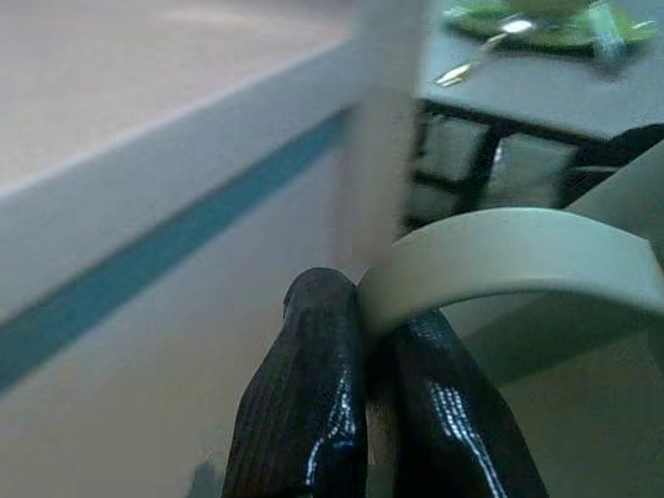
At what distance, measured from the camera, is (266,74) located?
0.216 m

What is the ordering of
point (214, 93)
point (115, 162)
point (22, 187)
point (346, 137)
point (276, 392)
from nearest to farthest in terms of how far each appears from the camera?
point (276, 392) → point (22, 187) → point (115, 162) → point (214, 93) → point (346, 137)

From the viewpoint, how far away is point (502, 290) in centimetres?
6.7

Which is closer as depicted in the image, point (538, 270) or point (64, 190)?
point (538, 270)

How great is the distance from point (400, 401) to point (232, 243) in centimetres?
20.7

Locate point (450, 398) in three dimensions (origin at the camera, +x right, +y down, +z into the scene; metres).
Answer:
(0.015, 0.019, 0.063)

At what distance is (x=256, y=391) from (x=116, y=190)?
125 mm

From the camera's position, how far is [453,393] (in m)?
0.064

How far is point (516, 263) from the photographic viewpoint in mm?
66

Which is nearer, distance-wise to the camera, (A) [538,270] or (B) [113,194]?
(A) [538,270]

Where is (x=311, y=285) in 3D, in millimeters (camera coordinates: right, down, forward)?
(-3, 6, 75)

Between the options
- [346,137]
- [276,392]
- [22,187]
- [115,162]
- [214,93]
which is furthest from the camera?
[346,137]

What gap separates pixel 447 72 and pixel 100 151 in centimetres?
41.3

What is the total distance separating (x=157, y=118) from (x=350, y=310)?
0.130 m

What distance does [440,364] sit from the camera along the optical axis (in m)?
0.066

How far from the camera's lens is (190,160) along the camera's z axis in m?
0.194

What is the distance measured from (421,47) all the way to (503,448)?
348mm

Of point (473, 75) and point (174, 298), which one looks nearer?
point (174, 298)

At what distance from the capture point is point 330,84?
0.891ft

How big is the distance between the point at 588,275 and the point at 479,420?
0.023 m

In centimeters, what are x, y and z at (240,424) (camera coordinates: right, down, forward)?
(-1.2, 2.2, 6.3)

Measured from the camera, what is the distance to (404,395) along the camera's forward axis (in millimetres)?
66

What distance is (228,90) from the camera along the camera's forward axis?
0.647ft
